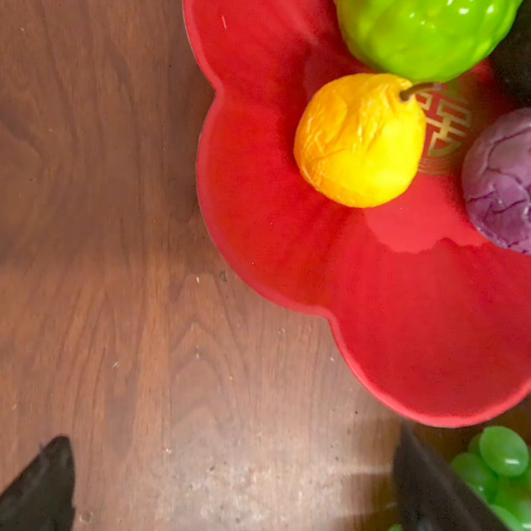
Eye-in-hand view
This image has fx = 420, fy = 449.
Ignore everything else; how wide is the yellow lemon? In inches, please. -> Roughly 1.9 inches
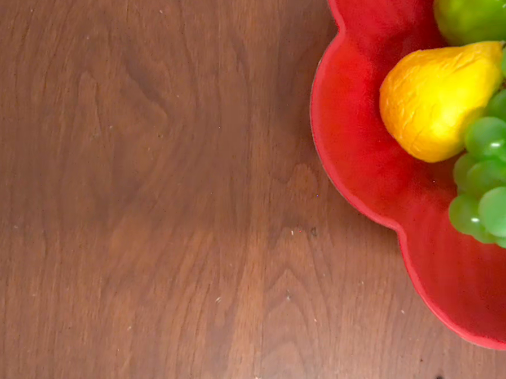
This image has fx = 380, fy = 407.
Ignore everything else; how wide is the lemon? In inches, please. -> Roughly 1.7 inches
